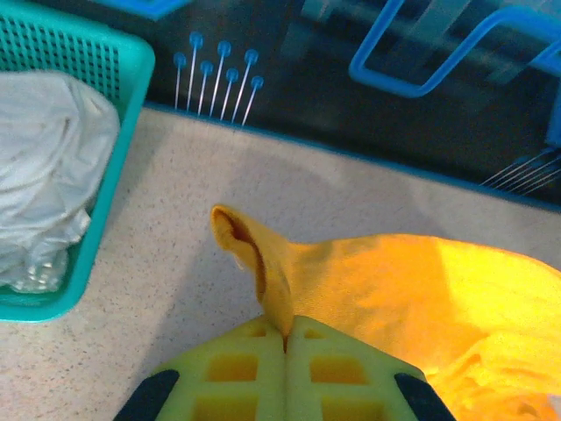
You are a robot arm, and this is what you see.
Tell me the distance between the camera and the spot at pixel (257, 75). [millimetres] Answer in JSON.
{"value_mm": 485}

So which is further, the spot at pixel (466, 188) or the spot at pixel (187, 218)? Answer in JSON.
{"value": "spot at pixel (466, 188)"}

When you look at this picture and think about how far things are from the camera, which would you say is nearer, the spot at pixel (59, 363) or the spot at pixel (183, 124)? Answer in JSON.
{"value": "spot at pixel (59, 363)"}

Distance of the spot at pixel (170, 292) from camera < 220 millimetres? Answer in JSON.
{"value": false}

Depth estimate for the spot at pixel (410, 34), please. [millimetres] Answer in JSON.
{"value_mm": 417}

